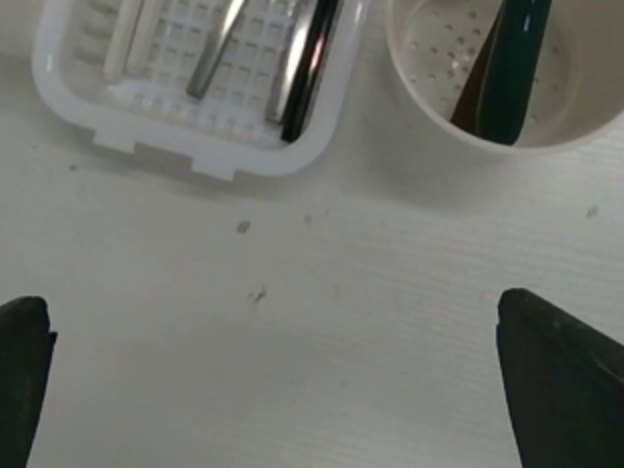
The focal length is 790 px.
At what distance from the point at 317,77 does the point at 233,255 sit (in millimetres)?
74

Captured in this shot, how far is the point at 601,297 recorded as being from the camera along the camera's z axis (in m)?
0.29

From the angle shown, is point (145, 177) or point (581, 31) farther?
point (145, 177)

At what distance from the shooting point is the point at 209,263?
30.1 centimetres

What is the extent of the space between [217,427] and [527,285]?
0.419ft

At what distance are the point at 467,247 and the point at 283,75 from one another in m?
0.09

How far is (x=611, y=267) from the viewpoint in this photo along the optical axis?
0.953 feet

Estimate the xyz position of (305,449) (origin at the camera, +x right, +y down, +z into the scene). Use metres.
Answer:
(-0.003, 0.081, 0.300)

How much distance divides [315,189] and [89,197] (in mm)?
87

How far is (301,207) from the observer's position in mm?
298

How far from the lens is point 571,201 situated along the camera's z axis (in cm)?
29.1

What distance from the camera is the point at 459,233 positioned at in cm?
29.4

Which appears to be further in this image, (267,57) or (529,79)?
(267,57)

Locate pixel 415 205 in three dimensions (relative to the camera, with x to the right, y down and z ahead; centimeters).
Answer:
(3.8, -1.1, 29.5)

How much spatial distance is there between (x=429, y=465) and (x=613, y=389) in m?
0.21

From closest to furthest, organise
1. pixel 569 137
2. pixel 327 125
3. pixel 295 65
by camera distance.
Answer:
pixel 569 137, pixel 327 125, pixel 295 65

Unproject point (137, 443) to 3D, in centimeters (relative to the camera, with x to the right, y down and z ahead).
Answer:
(-6.7, 8.0, 30.5)

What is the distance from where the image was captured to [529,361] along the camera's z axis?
130 mm

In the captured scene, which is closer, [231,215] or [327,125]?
[327,125]

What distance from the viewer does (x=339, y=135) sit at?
296 millimetres

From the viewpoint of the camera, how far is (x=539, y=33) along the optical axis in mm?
224

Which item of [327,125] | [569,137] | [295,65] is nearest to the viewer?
[569,137]
